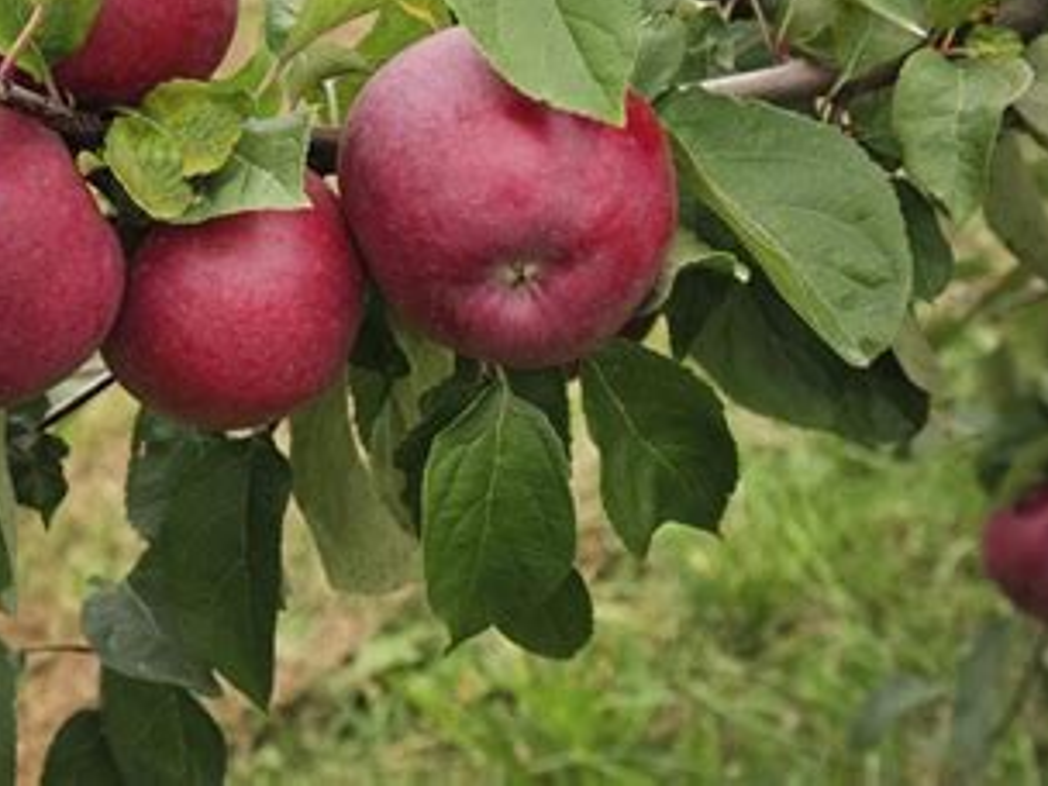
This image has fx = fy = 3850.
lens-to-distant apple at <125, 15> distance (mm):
882
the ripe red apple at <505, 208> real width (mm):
78
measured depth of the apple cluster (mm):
874
